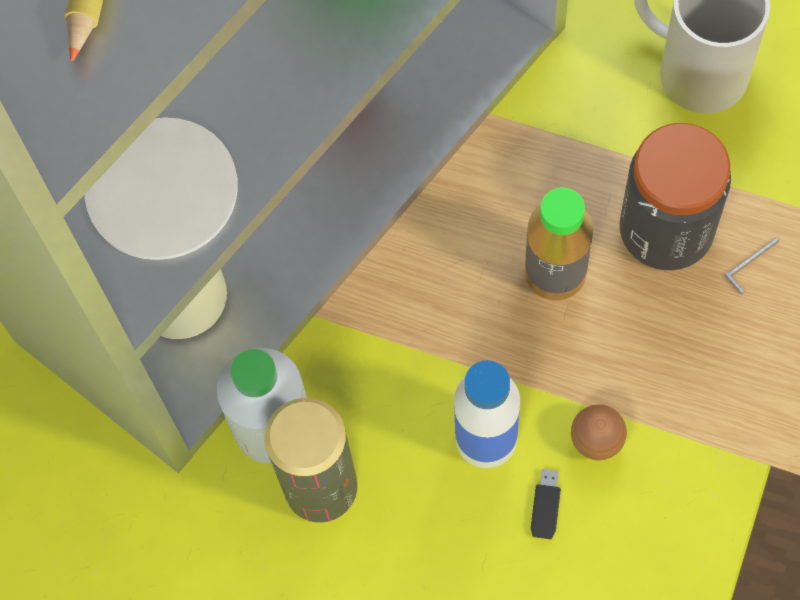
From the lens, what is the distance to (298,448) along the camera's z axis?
3.788ft

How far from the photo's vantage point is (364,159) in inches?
53.46

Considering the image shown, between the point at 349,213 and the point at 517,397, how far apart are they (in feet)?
0.74

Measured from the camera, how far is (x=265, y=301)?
1.32 m

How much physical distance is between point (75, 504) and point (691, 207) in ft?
1.60

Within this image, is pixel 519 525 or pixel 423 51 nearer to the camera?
pixel 519 525

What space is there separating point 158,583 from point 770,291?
495mm

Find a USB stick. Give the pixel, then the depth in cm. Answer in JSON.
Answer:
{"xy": [546, 505], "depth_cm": 126.4}

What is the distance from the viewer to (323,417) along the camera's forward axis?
3.810 feet

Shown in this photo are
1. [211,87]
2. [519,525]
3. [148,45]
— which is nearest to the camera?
[148,45]

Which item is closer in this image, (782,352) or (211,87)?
(211,87)

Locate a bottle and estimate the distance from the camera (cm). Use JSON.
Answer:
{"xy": [558, 245], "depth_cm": 124.1}

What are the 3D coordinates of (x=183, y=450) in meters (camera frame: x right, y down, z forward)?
(-0.154, 0.107, 1.268)

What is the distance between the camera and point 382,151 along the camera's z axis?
1.36 m

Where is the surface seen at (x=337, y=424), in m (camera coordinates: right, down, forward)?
(-0.041, 0.081, 1.159)

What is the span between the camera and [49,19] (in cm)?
91.4

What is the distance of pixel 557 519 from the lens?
4.159 ft

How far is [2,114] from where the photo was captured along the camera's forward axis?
30.72 inches

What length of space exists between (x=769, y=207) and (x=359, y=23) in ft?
1.24
